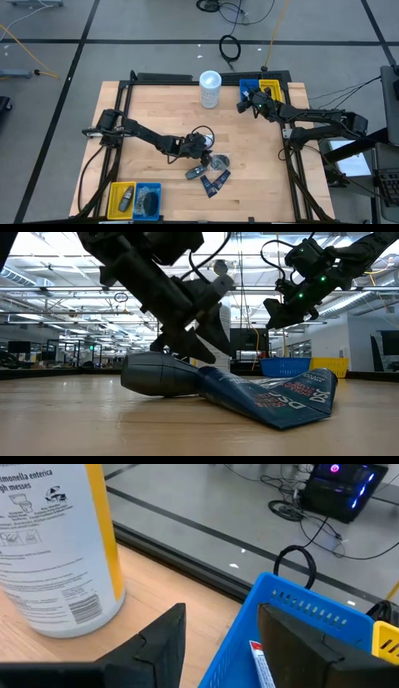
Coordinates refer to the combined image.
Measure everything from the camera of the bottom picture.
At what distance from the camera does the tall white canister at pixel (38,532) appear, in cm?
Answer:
15.3 cm
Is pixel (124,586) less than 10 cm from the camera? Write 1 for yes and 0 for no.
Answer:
0
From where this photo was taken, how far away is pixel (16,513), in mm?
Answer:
140 mm
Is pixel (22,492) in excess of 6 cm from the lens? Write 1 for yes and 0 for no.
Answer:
1
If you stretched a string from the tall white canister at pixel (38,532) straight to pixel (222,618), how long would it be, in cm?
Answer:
20.9 cm
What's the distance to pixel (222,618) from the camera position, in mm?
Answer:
295 mm
